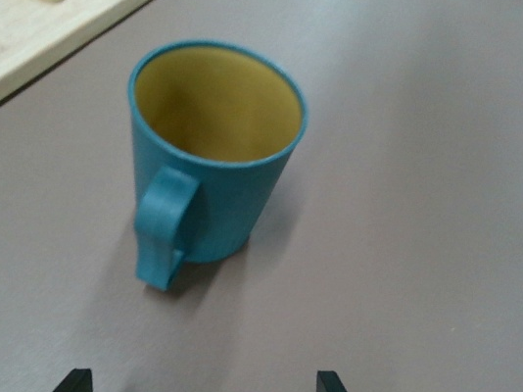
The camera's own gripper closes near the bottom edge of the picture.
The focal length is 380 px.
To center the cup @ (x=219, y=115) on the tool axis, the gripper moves 0.4 cm to the right and 12.6 cm up.
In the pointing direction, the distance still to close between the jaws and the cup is 6.9 cm.
